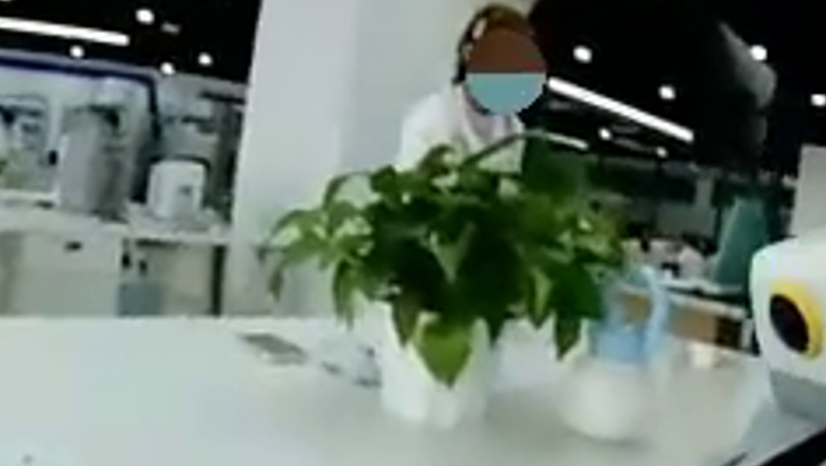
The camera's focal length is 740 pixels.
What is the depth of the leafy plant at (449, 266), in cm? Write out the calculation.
Real size ≈ 21.9 cm
Endpoints: (420, 161), (473, 353)
Size in pixels = √((473 − 420)² + (353 − 161)²) = 199 px
Distance from the camera = focal length × real size ÷ size in pixels = 740 × 21.9 ÷ 199 = 81.4 cm
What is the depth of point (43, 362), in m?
0.840
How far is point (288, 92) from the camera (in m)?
3.498
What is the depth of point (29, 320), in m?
1.042
